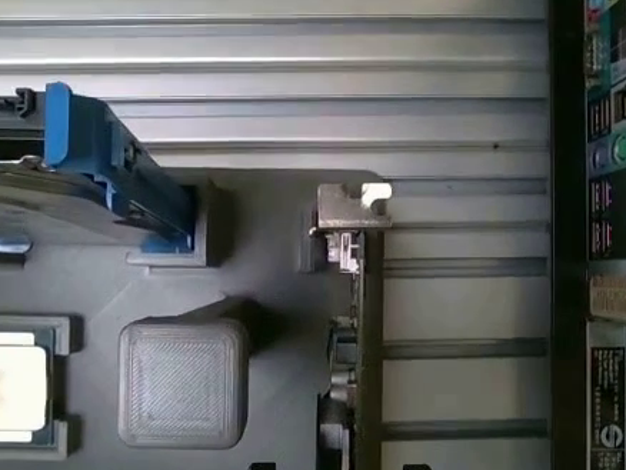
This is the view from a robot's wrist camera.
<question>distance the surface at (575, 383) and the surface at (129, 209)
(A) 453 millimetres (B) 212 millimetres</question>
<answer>B</answer>
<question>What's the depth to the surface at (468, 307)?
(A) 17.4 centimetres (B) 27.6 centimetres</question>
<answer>B</answer>
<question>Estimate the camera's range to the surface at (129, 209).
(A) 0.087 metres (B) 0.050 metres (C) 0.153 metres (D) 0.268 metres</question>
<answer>C</answer>
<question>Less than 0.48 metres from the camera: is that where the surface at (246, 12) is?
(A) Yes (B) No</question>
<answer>A</answer>
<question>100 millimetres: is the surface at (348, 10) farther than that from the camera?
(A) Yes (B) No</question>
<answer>A</answer>
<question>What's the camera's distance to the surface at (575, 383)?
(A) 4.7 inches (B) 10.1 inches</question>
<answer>B</answer>
